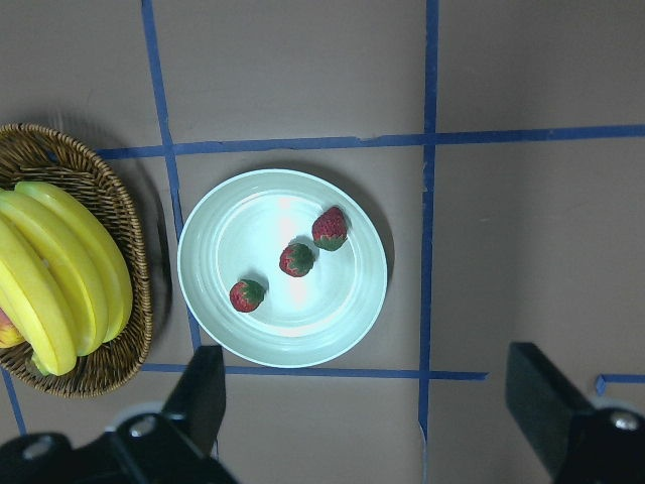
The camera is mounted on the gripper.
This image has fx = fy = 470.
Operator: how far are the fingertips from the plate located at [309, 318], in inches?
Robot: 12.4
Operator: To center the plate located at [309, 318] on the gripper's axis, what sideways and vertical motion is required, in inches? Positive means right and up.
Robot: [-1.5, -4.0]
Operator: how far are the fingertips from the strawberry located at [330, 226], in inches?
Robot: 9.9
